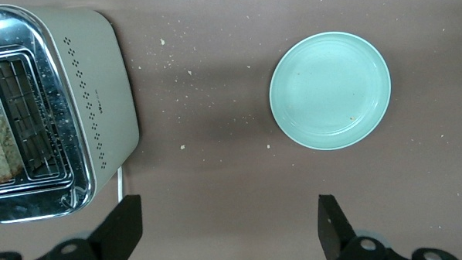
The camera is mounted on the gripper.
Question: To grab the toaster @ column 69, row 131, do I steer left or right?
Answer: Left

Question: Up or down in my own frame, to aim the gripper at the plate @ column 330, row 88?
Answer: Up

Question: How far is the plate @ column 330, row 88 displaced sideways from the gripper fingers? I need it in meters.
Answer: Right: 0.145 meters

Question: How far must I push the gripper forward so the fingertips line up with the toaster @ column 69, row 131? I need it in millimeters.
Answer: 163 millimeters

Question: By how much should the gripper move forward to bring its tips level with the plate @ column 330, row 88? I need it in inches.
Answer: 13.5 inches

